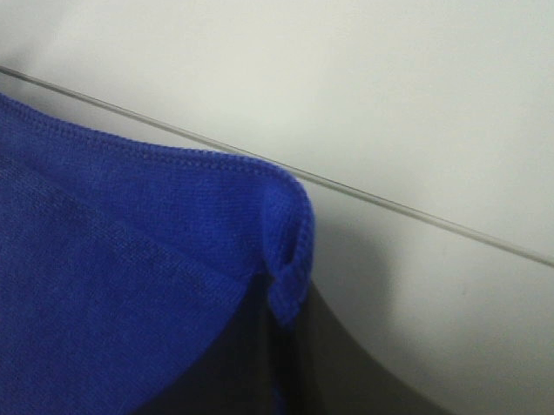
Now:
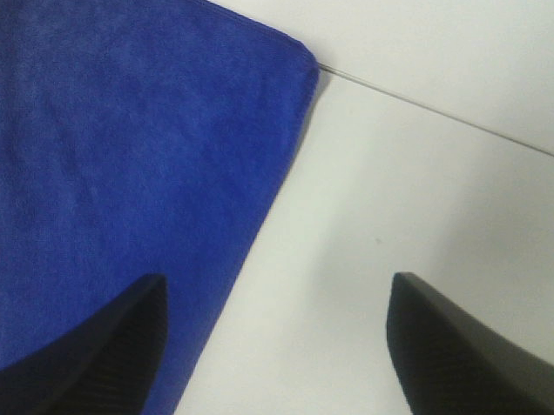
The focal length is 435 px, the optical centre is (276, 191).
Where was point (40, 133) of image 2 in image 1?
out of view
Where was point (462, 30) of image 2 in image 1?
out of view
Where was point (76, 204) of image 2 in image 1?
out of view
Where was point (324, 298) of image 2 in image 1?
out of view
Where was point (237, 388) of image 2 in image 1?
out of view
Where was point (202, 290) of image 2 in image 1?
out of view
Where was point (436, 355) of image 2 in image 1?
on the gripper
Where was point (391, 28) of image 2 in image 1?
[514, 144]
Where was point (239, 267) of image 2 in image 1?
out of view
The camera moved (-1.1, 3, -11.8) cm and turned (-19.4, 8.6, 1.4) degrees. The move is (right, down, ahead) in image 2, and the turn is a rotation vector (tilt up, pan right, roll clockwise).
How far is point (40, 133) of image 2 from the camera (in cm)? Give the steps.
In image 1: out of view, so can't triangulate
Depth ~ 27.8 cm
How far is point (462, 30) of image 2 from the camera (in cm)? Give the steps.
In image 1: out of view, so can't triangulate
Depth ~ 26.1 cm
